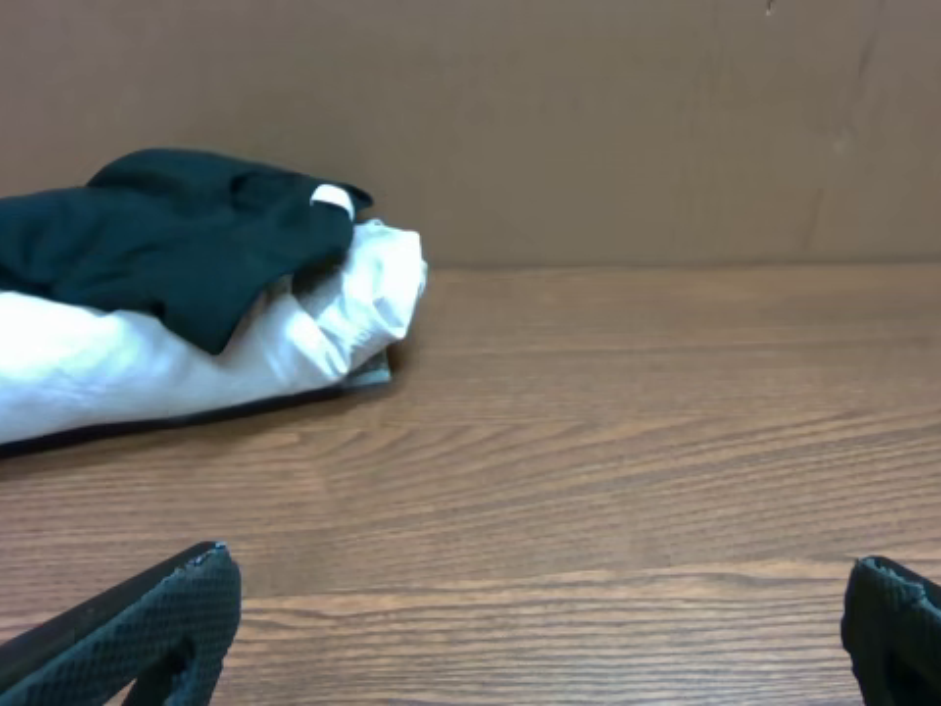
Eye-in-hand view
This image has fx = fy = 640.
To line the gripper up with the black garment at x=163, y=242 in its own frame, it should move 23 centimeters to the left and 3 centimeters down.
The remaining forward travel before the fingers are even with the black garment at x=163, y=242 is 29 centimeters.
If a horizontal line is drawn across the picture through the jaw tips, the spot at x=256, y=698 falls below it.
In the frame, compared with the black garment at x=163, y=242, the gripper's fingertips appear lower.
